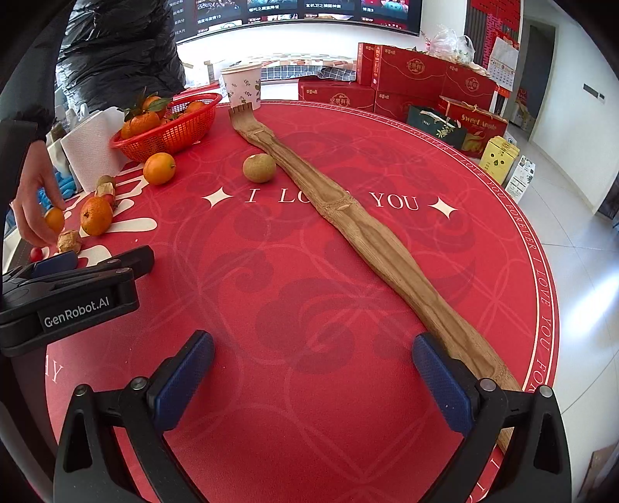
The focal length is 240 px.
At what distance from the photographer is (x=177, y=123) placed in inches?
7.85

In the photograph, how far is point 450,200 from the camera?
0.186 meters

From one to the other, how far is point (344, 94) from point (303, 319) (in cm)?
134.6

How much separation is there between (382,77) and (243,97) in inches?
42.31

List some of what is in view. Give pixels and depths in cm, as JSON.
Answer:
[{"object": "small brown fruit", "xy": [259, 167], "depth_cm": 17.6}, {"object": "round worktop", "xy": [348, 310], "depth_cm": 12.5}, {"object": "long wooden back scratcher", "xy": [348, 217], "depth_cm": 15.6}, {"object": "paper cup", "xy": [242, 84], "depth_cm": 28.5}]

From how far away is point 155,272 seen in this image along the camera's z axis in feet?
0.455

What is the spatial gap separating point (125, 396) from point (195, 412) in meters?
0.047

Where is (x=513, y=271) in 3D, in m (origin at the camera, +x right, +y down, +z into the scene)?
(0.160, 0.005, 0.139)

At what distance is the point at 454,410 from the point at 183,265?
166 mm

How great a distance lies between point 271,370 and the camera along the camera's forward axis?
106 mm

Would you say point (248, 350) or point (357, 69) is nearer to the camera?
point (248, 350)

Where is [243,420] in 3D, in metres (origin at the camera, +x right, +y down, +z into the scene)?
(-0.031, 0.072, 0.090)

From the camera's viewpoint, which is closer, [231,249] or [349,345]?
[349,345]

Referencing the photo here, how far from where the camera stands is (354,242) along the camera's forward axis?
5.64 inches

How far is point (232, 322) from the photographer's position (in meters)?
0.120

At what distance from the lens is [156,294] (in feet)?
0.423

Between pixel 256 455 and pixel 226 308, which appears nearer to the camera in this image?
pixel 256 455

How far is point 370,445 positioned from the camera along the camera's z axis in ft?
0.271
